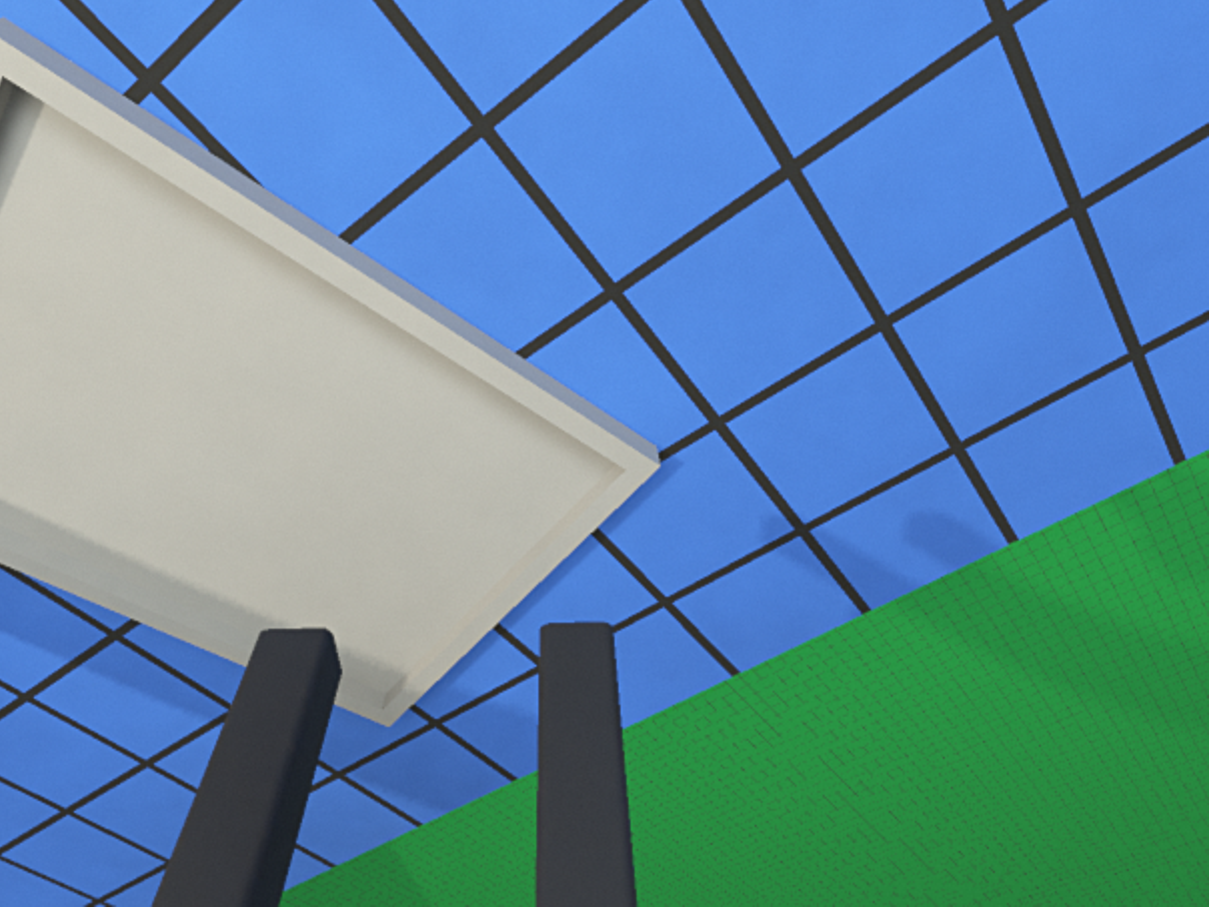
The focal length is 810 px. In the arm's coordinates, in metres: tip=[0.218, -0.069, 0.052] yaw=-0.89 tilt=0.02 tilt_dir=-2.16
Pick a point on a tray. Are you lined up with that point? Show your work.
Tray: at (225, 397)
Going straight down, the gripper lands at: (485, 304)
Offset right in the image ≈ -0.080 m
Offset up in the image ≈ -0.028 m
Image right, in the arm's axes = (cos(yaw), sin(yaw)) = (cos(-0.89), sin(-0.89)) = (0.629, -0.777)
Image up, in the arm's axes = (-sin(yaw), cos(yaw)) = (0.777, 0.629)
Move = offset right × image right + offset up × image up = -0.080 × (0.629, -0.777) + (-0.028) × (0.777, 0.629) = (-0.072, 0.045) m
New position = tip + move = (0.218, -0.069) + (-0.072, 0.045) = (0.146, -0.024) m
Length of the move = √((-0.072)² + 0.045²) = 0.085 m
Lined up (within 0.02 m)? 0.085 ≥ 0.02, so no
